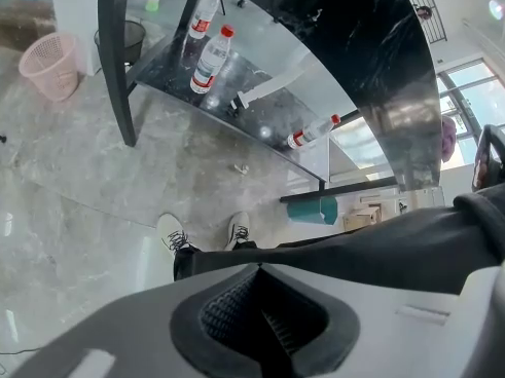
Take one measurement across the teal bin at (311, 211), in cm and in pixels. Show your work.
Real span ≈ 32.1 cm
Opposite edges: (287, 210), (336, 210)
Span in the image = 336 - 287 = 49 px
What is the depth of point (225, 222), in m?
0.787
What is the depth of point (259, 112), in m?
0.571
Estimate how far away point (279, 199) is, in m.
1.032
